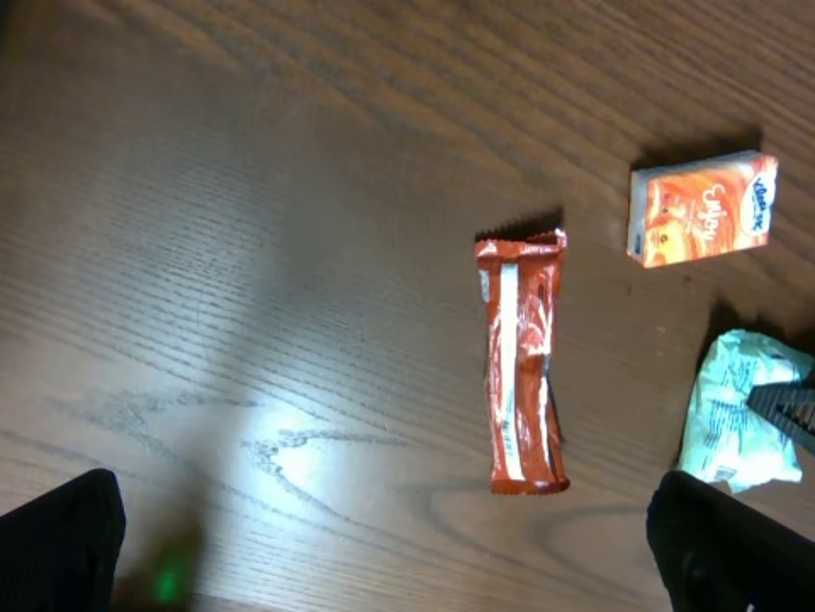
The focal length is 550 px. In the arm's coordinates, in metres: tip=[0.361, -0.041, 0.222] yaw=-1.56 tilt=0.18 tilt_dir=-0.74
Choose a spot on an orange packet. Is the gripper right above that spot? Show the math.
Orange packet: at (698, 203)
Spot straight below the gripper: (332, 236)
Gap right in the picture ≈ 0.196 m
Gap up in the picture ≈ 0.023 m
Picture right, in the arm's axes = (cos(yaw), sin(yaw)) = (cos(-1.56), sin(-1.56)) = (0.011, -1.000)
Picture up, in the arm's axes = (-sin(yaw), cos(yaw)) = (1.000, 0.011)
Move = gap right × picture right + gap up × picture up = 0.196 × (0.011, -1.000) + 0.023 × (1.000, 0.011) = (0.025, -0.196) m
Goal = tip + move = (0.361, -0.041) + (0.025, -0.196) = (0.386, -0.237) m
Length of the move = √(0.025² + (-0.196)²) = 0.198 m
Lined up (within 0.02 m)? 0.198 ≥ 0.02, so no
